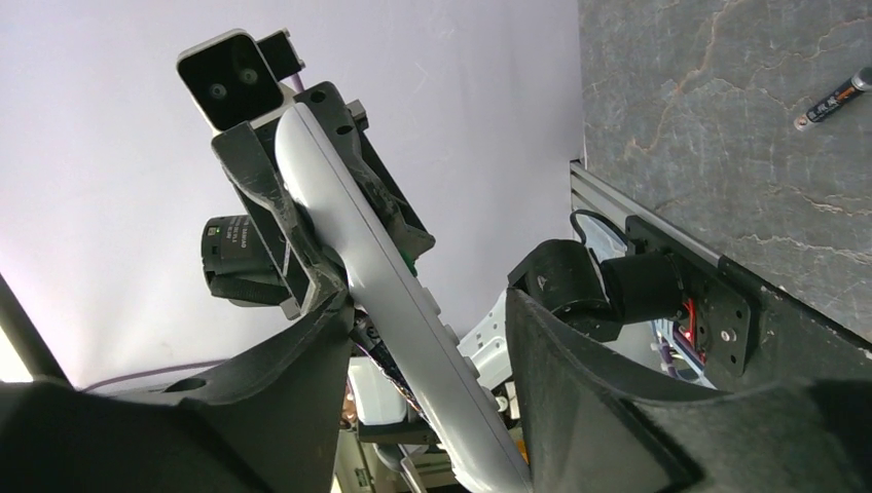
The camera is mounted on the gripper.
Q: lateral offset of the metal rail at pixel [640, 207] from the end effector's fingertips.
8.7 in to the right

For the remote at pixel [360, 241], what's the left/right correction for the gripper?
0.8 in to the left

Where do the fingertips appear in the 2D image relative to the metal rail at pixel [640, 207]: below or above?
below

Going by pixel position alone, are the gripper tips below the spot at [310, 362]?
no

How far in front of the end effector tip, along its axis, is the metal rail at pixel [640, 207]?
9.8 in

